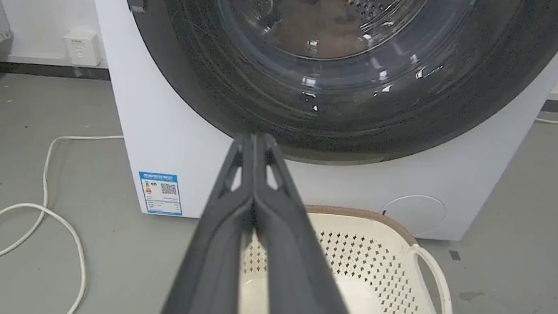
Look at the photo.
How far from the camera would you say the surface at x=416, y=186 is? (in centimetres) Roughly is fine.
60cm
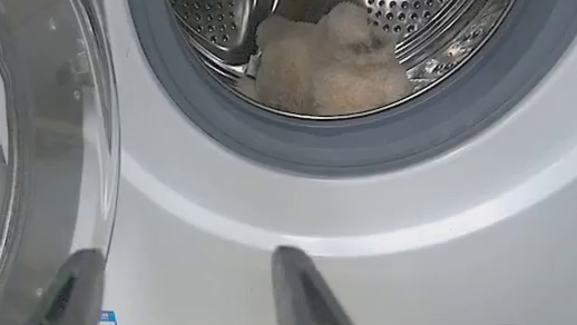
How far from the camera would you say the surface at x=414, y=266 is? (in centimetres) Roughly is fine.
55cm
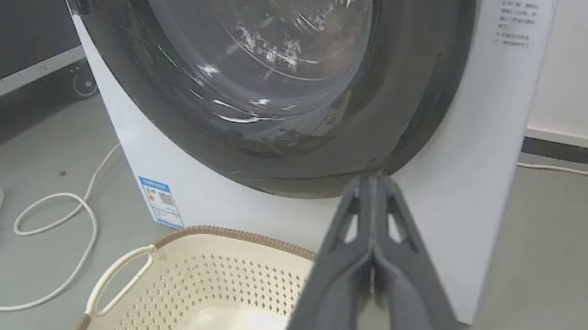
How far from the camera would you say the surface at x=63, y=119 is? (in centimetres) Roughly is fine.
136cm
